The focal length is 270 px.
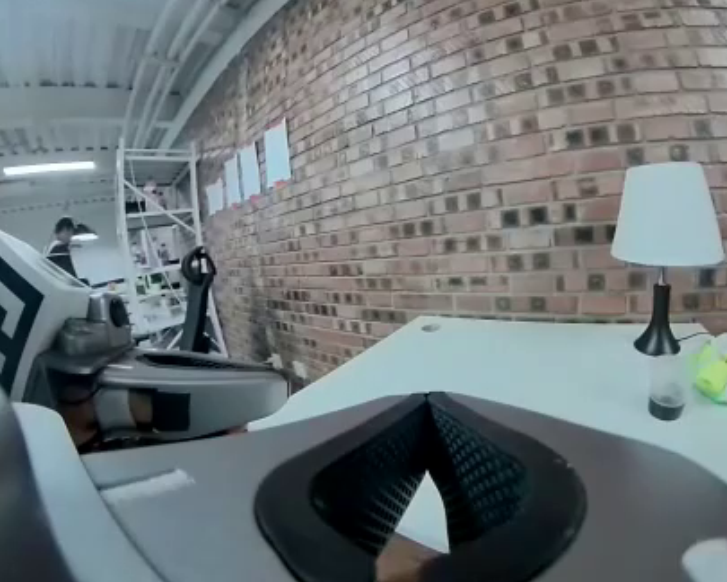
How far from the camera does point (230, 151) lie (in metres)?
1.570

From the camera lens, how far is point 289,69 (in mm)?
1056

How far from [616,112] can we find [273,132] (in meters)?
1.381

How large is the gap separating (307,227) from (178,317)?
1.706 metres

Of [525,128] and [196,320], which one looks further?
[196,320]

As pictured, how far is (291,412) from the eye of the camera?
1.562 feet

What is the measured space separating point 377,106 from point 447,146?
0.312 m

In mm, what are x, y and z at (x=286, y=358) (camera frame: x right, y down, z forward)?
(-450, 389, 1589)

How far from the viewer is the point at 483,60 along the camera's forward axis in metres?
0.532

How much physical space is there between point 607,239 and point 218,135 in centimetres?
223.0

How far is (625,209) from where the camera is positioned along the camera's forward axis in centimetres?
32.1

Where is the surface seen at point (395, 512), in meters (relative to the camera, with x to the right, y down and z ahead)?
(0.008, 0.082, 0.087)

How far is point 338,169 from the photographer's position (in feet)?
3.209

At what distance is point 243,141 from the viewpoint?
143.7 centimetres

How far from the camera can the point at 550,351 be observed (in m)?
0.472

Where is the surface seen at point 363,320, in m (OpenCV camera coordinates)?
(-0.002, 0.116, 1.073)

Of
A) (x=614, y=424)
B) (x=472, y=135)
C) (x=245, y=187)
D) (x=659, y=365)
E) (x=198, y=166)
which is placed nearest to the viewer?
(x=614, y=424)

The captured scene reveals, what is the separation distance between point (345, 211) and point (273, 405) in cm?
91.9

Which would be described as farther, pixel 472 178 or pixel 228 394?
pixel 472 178

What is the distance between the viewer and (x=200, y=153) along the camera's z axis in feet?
6.443

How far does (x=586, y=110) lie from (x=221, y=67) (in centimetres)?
223.5

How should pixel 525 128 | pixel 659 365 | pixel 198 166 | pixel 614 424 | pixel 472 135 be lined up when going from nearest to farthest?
pixel 614 424, pixel 659 365, pixel 525 128, pixel 472 135, pixel 198 166

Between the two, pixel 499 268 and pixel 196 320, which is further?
pixel 196 320
